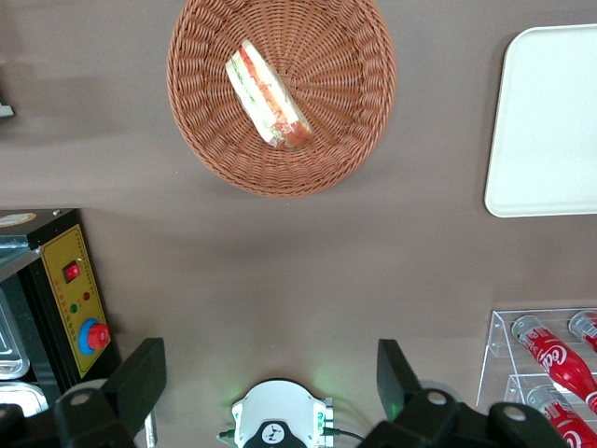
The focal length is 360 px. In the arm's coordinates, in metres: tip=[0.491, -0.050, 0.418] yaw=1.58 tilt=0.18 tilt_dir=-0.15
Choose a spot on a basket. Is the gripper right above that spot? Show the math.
Basket: pixel (330, 50)
Where the gripper would land: (297, 176)
Error right in the picture ≈ 0.047 m
Error up in the picture ≈ 0.168 m
Picture right, in the arm's axes = (cos(yaw), sin(yaw)) = (cos(1.58), sin(1.58)) = (-0.009, 1.000)
Picture up, in the arm's axes = (-sin(yaw), cos(yaw)) = (-1.000, -0.009)
Move = error right × picture right + error up × picture up = 0.047 × (-0.009, 1.000) + 0.168 × (-1.000, -0.009) = (-0.168, 0.045) m
Goal = tip + move = (0.491, -0.050) + (-0.168, 0.045) = (0.323, -0.005) m
Distance to move = √((-0.168)² + 0.045²) = 0.174 m
Lined up (within 0.02 m)? 0.174 ≥ 0.02, so no
